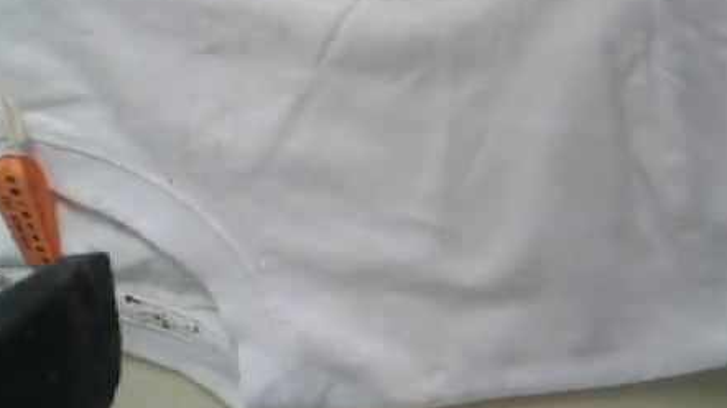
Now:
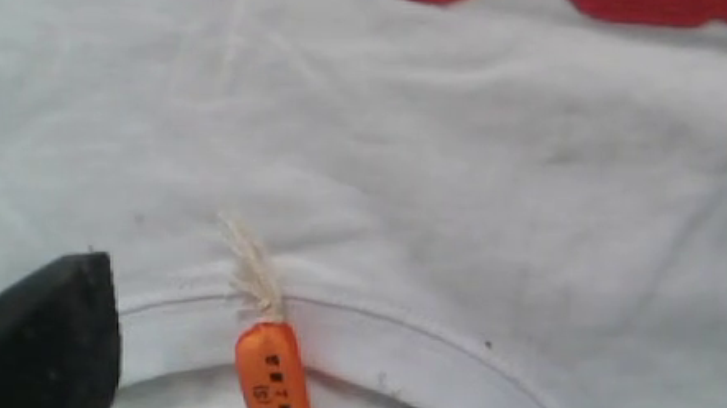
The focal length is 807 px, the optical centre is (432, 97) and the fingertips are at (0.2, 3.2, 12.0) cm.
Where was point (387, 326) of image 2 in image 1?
[101, 165]
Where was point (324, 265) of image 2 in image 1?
[58, 120]
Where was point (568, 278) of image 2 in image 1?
[217, 136]
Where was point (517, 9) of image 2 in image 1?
out of view
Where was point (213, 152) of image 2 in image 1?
out of view
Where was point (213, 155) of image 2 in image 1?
out of view
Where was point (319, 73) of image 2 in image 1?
out of view
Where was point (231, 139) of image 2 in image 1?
out of view
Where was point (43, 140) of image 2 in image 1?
out of view
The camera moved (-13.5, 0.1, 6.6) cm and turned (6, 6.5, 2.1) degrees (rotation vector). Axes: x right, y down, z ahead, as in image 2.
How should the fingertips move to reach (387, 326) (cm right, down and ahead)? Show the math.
In image 1: (101, 165)
Lens distortion: small
Corrected for the turn = (101, 165) rotated by (-6, -6.5, -2.1) degrees = (-14, 272)
Disparity in x = -14 - 387 = -401 px
Pixels from centre = -14 - 432 = -446 px
Depth = (focal length * move right - pixels from centre * move ahead) / disparity = (807 * (-13.5) - (-446) * 6.6) / (-401) = (-10894.5 - (-2943.6)) / (-401) = -7950.9 / (-401) = 19.8 cm
Right of the camera = (x - centre x) * depth / focal length = (387 - 432) * 19.8 / 807 = -1.1 cm
Down from the camera = (y - centre y) * depth / focal length = (326 - 97) * 19.8 / 807 = 5.6 cm
Offset = (right, down, depth) - fingertips = (-1.1, 5.6, 19.8) - (0.2, 3.2, 12.0) = (-1.3, 2.4, 7.8) cm
If I closed now, would that point be between the fingertips? no
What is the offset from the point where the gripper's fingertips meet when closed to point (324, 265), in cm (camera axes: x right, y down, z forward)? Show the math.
In image 1: (58, 120)
Lens distortion: small
Corrected for the turn = (58, 120) rotated by (-6, -6.5, -2.1) degrees = (-62, 226)
Disparity in x = -62 - 324 = -386 px
Pixels from centre = -62 - 432 = -494 px
Depth = (focal length * move right - pixels from centre * move ahead) / disparity = (807 * (-13.5) - (-494) * 6.6) / (-386) = (-10894.5 - (-3260.4)) / (-386) = -7634.1 / (-386) = 19.8 cm
Right of the camera = (x - centre x) * depth / focal length = (324 - 432) * 19.8 / 807 = -2.6 cm
Down from the camera = (y - centre y) * depth / focal length = (265 - 97) * 19.8 / 807 = 4.1 cm
Offset = (right, down, depth) - fingertips = (-2.6, 4.1, 19.8) - (0.2, 3.2, 12.0) = (-2.8, 0.9, 7.8) cm
If I closed now, would that point be between the fingertips? no
